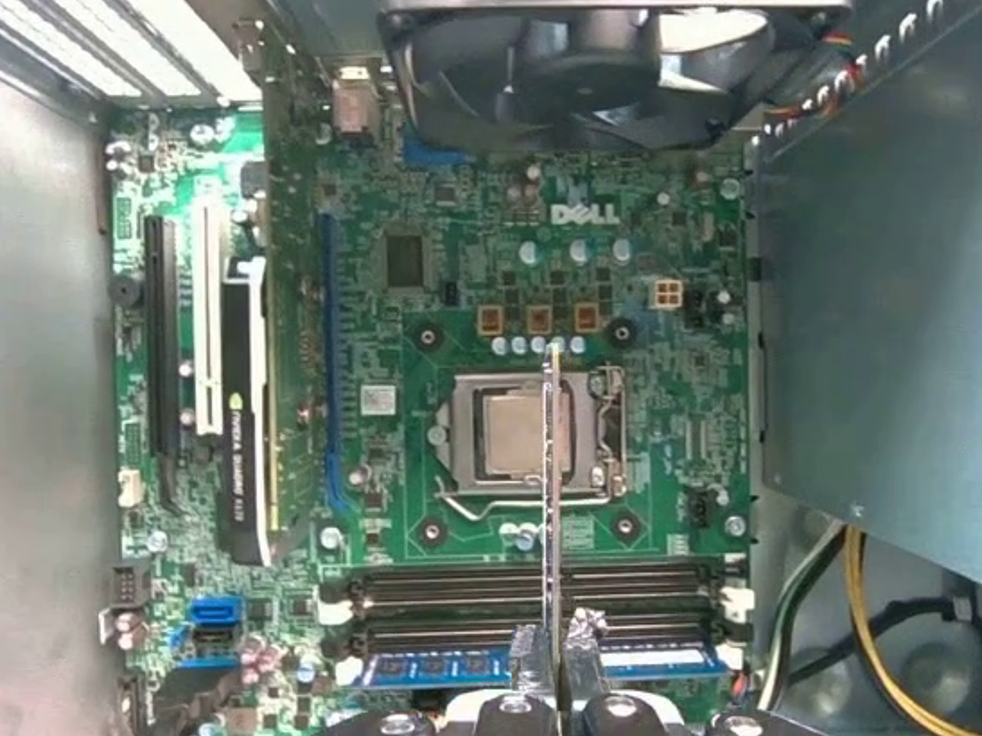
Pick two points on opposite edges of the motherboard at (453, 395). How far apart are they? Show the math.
Actual size ≈ 24.3 cm
Edge pixels: (117, 395), (745, 395)
Size in the image = 745 − 117 = 628 px
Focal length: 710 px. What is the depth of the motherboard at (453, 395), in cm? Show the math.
Distance from the camera = focal length × actual size / size in the image = 710 × 24.3 / 628 = 27.5 cm
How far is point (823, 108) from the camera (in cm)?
22.9
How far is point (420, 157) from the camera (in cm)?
27.1
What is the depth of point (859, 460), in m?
0.214
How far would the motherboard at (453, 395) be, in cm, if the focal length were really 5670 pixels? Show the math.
Distance from the camera = focal length × actual size / size in the image = 5670 × 24.3 / 628 = 219.4 cm
